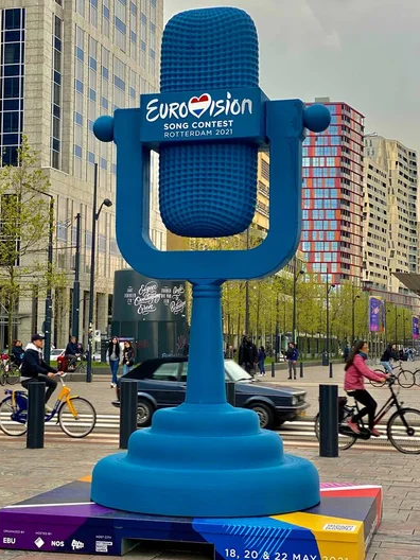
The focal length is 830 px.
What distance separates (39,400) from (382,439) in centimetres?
587

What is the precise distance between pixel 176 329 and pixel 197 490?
32.3 meters

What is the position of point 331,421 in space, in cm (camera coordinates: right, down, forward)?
(180, 210, 1234)

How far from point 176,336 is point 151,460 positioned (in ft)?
104

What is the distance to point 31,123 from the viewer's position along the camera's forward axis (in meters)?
64.3

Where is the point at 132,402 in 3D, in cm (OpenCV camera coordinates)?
(-124, 195, 1322)

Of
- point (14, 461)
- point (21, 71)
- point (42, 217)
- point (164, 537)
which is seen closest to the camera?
point (164, 537)

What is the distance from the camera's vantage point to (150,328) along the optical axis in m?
38.5

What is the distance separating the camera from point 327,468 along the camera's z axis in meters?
11.0

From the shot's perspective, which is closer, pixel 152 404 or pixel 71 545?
pixel 71 545

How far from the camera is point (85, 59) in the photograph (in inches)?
2802

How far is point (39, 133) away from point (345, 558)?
6134cm

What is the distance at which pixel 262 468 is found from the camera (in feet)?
22.1

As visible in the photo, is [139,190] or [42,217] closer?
[139,190]

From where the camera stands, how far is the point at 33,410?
12.9 metres

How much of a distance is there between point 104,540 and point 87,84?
6848 cm

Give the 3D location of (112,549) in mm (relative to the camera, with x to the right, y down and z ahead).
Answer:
(-736, 2047, 6307)

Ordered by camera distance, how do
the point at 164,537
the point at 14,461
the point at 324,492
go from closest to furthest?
the point at 164,537 → the point at 324,492 → the point at 14,461

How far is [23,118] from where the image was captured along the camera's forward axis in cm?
6471

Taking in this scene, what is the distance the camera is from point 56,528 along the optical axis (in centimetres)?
636

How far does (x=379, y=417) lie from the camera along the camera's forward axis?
12768mm

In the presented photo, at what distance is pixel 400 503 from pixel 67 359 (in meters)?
28.7

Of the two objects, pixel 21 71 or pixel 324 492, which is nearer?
pixel 324 492
